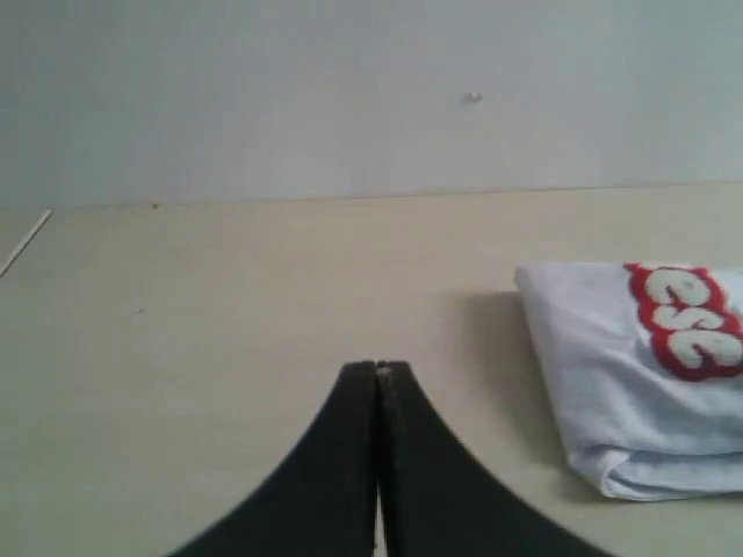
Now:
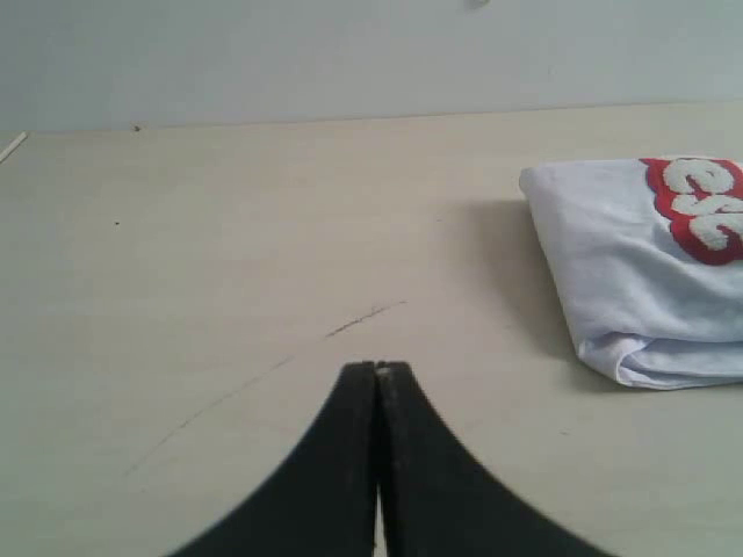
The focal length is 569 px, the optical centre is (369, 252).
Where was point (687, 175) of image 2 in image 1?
[667, 286]
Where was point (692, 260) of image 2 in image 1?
[671, 376]
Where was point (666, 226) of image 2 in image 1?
[647, 341]
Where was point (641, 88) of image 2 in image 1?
[627, 176]
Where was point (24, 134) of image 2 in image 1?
[46, 209]
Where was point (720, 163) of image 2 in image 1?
[698, 273]
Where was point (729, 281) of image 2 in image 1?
[705, 398]
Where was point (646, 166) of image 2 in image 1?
[629, 273]
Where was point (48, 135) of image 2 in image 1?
[68, 210]
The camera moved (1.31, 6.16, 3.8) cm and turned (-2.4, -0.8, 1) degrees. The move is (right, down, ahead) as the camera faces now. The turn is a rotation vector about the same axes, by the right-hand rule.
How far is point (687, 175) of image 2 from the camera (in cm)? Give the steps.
Match in image 1: (667, 286)
Lens distortion: small
Corrected for the turn = (667, 286) rotated by (2.4, 0.8, -1) degrees = (677, 257)
Disparity in y = 257 - 175 = 82 px
Pixels from centre = 257 - 252 = 5 px
Depth = (focal length × move down - pixels from centre × move ahead) / disparity = (569 × 6.16 - 5 × 3.8) / 82 = (3505.04 - 19) / 82 = 3486.04 / 82 = 42.5 cm
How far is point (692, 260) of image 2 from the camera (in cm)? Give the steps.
Match in image 1: (671, 376)
Lens distortion: small
Corrected for the turn = (671, 376) rotated by (2.4, 0.8, -1) degrees = (681, 347)
Disparity in y = 347 - 260 = 87 px
Pixels from centre = 347 - 252 = 95 px
Depth = (focal length × move down - pixels from centre × move ahead) / disparity = (569 × 6.16 - 95 × 3.8) / 87 = (3505.04 - 361) / 87 = 3144.04 / 87 = 36.1 cm
